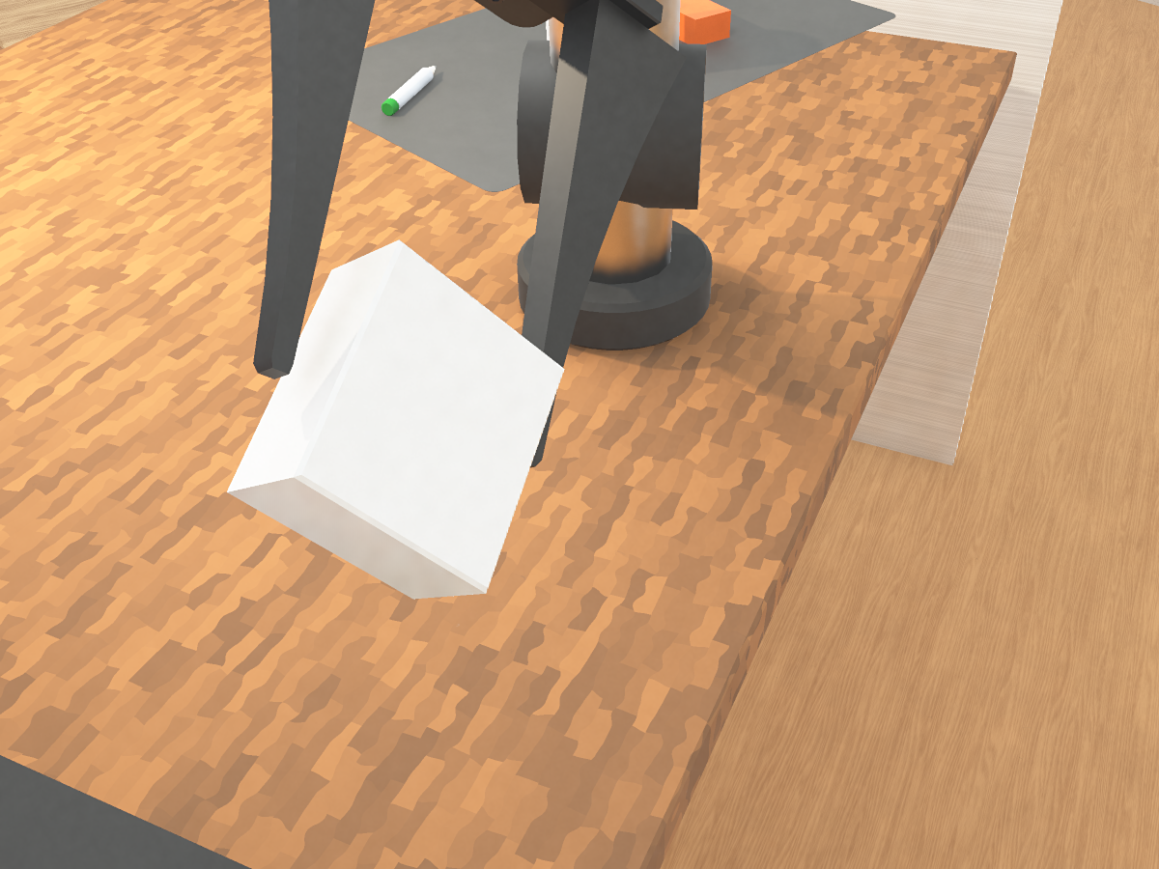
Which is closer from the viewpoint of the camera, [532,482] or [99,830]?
[99,830]

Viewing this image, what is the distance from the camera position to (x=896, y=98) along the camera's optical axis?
1062mm

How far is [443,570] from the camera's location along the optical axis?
228mm

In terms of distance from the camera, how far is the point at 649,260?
2.499 ft

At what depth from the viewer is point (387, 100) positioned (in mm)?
1042

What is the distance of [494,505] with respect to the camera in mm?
236

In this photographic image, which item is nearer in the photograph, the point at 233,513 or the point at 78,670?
the point at 78,670

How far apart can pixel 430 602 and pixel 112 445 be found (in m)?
0.234

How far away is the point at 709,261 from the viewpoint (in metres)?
0.788

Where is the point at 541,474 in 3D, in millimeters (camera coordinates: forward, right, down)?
(676, -21, 22)

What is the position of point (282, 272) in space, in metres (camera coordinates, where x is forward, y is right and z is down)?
(0.223, -0.055, -0.030)

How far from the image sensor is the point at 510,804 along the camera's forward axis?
1.673 ft

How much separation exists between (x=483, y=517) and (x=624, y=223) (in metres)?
0.527

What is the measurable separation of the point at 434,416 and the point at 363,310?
0.024m

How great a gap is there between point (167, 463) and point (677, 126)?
0.348 meters

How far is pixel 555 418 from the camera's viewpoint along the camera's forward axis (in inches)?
28.15

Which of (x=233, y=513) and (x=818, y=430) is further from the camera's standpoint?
(x=818, y=430)
